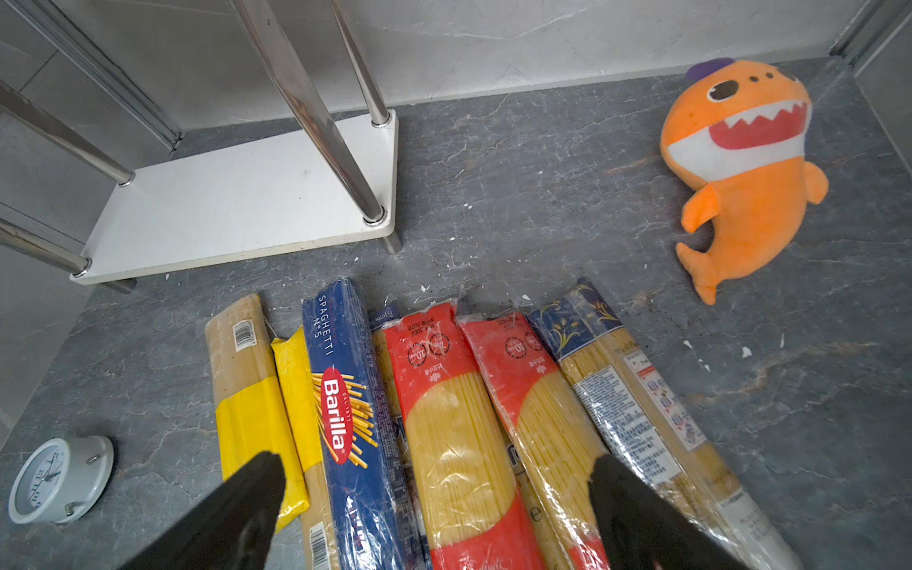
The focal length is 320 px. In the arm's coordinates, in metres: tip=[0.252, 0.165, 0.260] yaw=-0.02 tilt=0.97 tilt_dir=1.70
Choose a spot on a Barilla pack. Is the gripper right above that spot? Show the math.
Barilla pack: at (340, 419)
Going straight down, the gripper lands at: (484, 463)
Offset right in the image ≈ -0.127 m
Offset up in the image ≈ 0.035 m
Image right, in the arm's axes = (cos(yaw), sin(yaw)) = (cos(-0.02), sin(-0.02)) = (1.000, -0.020)
Image up, in the arm's axes = (-sin(yaw), cos(yaw)) = (0.020, 1.000)
Move = offset right × image right + offset up × image up = -0.127 × (1.000, -0.020) + 0.035 × (0.020, 1.000) = (-0.126, 0.038) m
New position = tip + move = (0.252, 0.165) + (-0.126, 0.038) = (0.126, 0.203) m
Length of the move = √((-0.126)² + 0.038²) = 0.132 m
Lined up (within 0.02 m)? 0.132 ≥ 0.02, so no
